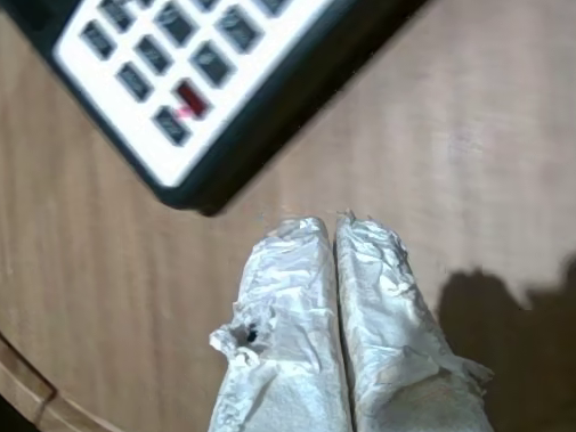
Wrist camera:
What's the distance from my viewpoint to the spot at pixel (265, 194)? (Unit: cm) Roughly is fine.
29 centimetres
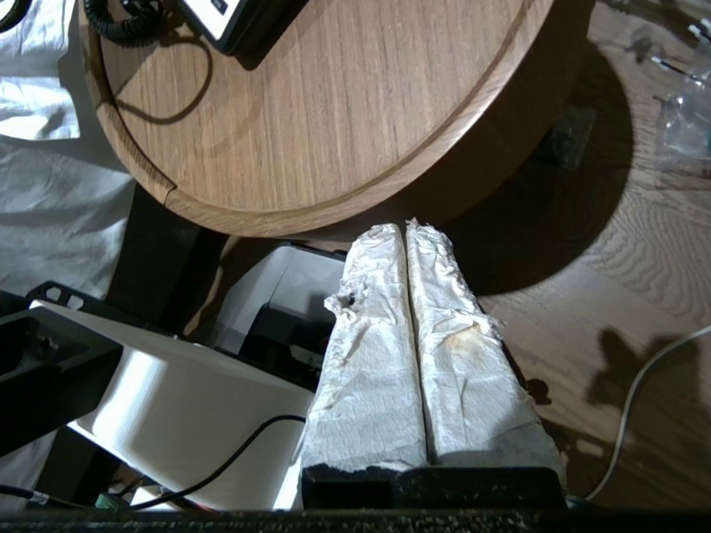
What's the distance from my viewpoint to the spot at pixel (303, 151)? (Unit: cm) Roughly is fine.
33 centimetres
